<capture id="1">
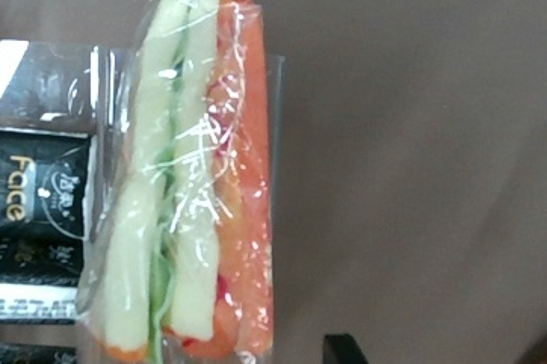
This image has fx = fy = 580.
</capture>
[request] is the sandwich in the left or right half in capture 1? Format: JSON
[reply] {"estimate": "left"}
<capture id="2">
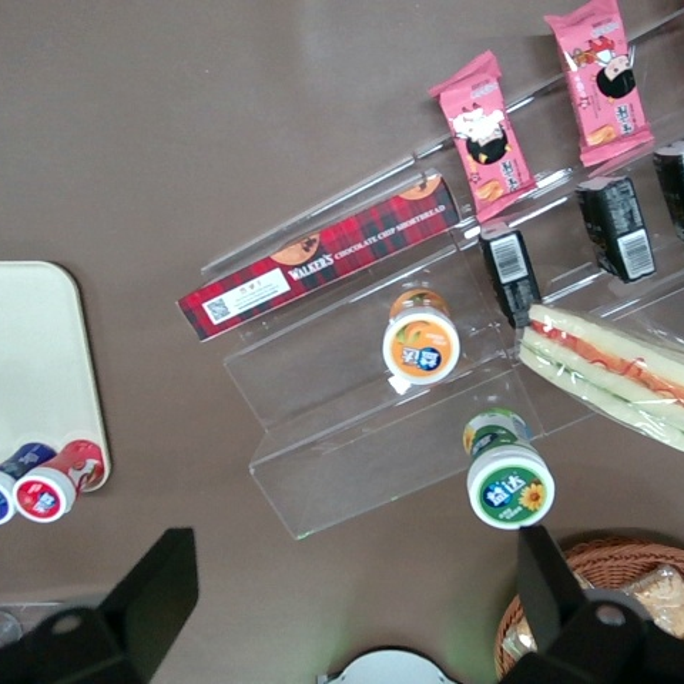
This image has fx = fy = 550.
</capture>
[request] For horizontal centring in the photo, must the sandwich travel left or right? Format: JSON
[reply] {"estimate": "left"}
